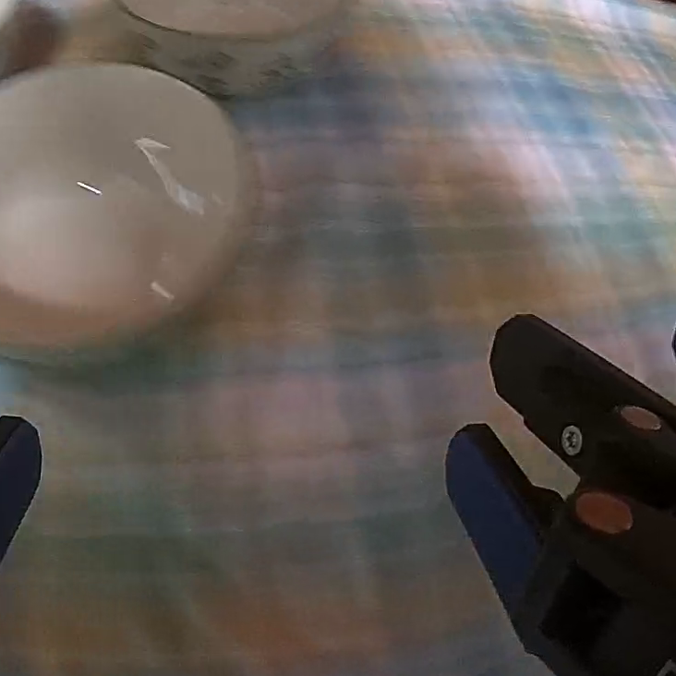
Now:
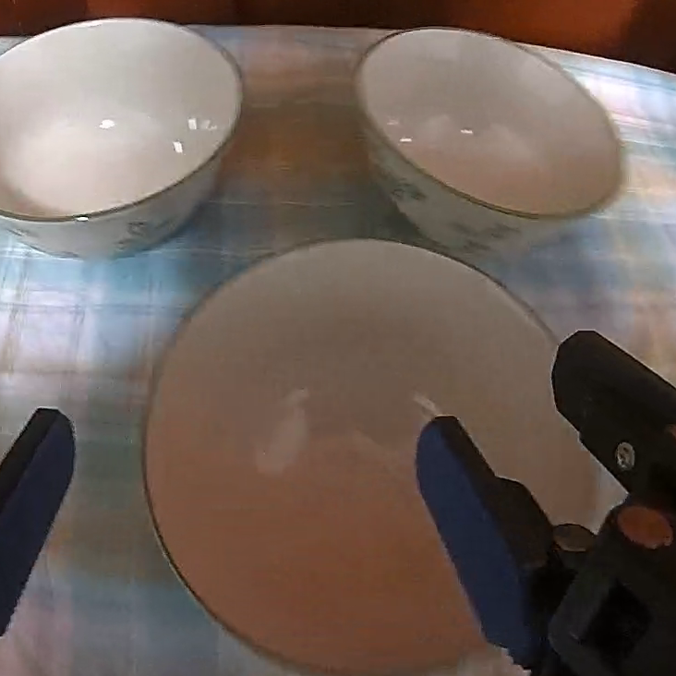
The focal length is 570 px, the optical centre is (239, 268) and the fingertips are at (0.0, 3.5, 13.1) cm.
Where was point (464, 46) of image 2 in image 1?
out of view
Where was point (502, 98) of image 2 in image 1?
out of view
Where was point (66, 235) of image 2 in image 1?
out of view
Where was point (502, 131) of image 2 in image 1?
[254, 0]
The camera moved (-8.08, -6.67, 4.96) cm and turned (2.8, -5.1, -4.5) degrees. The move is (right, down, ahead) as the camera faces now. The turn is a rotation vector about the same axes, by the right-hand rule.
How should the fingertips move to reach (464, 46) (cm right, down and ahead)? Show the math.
Match in image 1: out of view, so can't triangulate
Depth ≈ 25.0 cm
Right of the camera ≈ 11.1 cm
Down from the camera ≈ -10.9 cm
From the fingertips = (right, down, depth) − fingertips = (11.1, -10.9, 25.0) − (0.0, 3.5, 13.1) = (11.1, -14.4, 11.9) cm
Between the fingers? no
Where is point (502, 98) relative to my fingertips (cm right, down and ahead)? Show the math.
Match in image 1: out of view, so can't triangulate
Depth ≈ 25.1 cm
Right of the camera ≈ 13.0 cm
Down from the camera ≈ -8.4 cm
From the fingertips = (right, down, depth) − fingertips = (13.0, -8.4, 25.1) − (0.0, 3.5, 13.1) = (13.0, -11.9, 12.0) cm
Between the fingers? no
